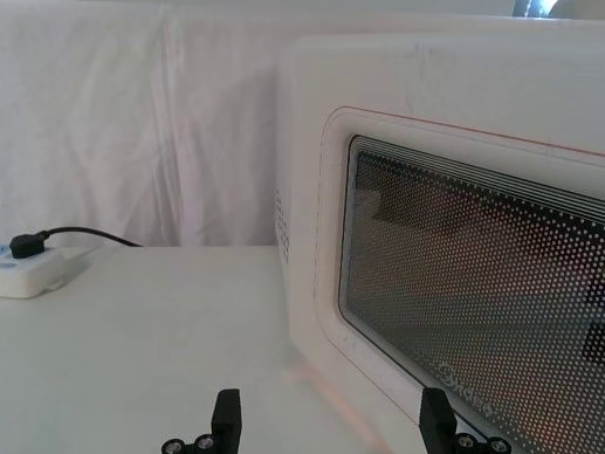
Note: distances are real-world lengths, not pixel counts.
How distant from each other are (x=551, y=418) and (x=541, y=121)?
11.9cm

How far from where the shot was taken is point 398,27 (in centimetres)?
62.4

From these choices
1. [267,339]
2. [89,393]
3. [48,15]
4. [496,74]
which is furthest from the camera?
[48,15]

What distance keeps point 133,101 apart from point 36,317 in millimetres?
314

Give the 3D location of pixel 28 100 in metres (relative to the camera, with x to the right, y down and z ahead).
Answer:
(-0.357, -0.166, 0.608)

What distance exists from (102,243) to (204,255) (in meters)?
0.172

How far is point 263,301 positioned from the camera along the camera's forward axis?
48.7cm

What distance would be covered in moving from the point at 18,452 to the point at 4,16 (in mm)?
530

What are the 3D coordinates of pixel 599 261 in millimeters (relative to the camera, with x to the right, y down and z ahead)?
(106, 12, 163)

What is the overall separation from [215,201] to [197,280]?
177 mm

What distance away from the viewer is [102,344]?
40.3 cm

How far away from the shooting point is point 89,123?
0.625m

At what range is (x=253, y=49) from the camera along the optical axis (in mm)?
616

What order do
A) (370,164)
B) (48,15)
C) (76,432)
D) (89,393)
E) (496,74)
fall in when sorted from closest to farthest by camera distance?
(496,74)
(370,164)
(76,432)
(89,393)
(48,15)

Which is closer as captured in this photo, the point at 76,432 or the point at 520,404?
the point at 520,404

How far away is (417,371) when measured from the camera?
255 millimetres

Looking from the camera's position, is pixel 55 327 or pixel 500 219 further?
pixel 55 327

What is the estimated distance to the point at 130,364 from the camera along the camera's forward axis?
37.7cm

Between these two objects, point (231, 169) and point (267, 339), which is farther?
point (231, 169)

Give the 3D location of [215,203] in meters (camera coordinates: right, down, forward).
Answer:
(-0.125, -0.034, 0.676)

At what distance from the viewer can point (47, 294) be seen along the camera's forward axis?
1.592ft

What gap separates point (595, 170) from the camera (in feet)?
0.512

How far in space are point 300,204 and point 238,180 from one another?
0.342m
